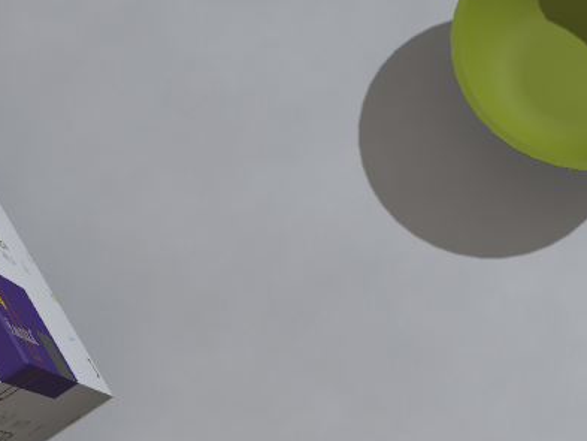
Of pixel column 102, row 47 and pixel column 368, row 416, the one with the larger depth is pixel column 102, row 47.
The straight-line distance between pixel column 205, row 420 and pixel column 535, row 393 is 0.110 metres.
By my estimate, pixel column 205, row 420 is 0.318 metres from the camera.
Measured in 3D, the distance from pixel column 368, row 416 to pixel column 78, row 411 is 0.095 metres.
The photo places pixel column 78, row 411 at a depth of 0.313 metres.
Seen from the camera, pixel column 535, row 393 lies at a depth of 0.310 metres.
